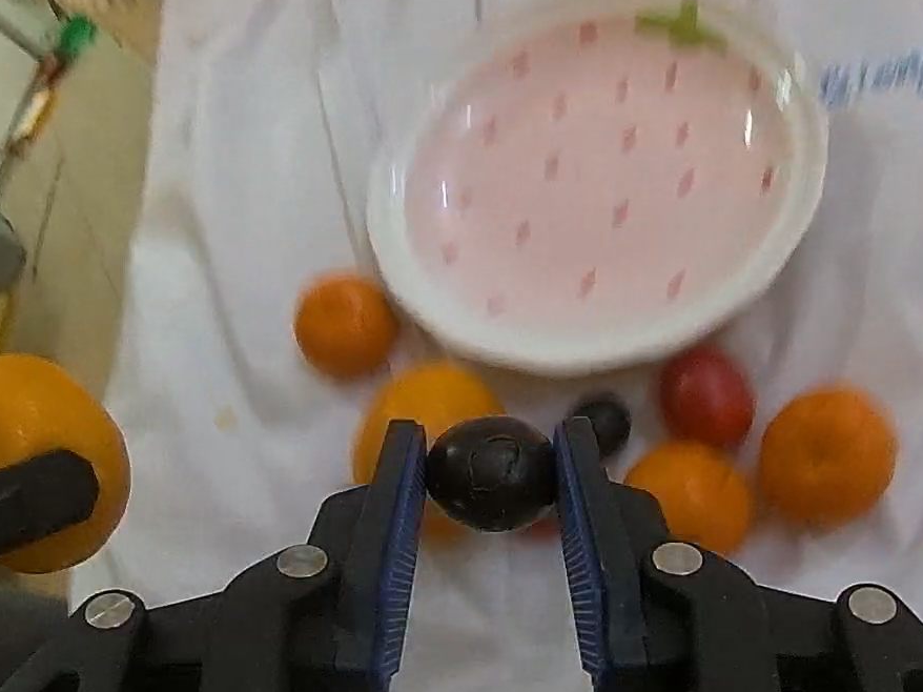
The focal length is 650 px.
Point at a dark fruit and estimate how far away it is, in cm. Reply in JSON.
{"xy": [489, 469], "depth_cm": 11.5}
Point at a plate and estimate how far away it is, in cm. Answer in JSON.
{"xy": [617, 170], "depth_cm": 27.5}
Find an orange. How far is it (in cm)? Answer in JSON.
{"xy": [827, 450], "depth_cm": 16.5}
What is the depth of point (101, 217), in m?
1.40
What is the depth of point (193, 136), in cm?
34.2
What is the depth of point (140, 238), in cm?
34.8
